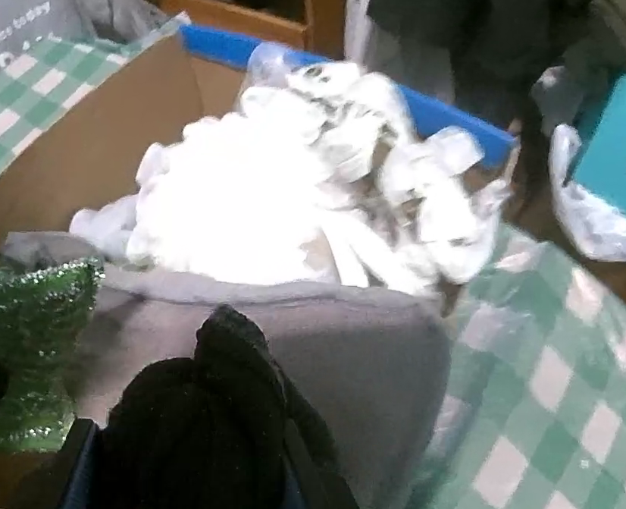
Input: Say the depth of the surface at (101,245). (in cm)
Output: 25.2 cm
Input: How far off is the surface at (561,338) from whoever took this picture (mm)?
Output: 278 mm
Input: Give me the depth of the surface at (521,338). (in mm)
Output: 273 mm
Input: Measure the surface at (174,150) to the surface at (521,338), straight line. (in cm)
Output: 23.0 cm
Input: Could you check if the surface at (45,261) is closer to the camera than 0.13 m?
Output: no
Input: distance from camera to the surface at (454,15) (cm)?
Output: 47.1 cm
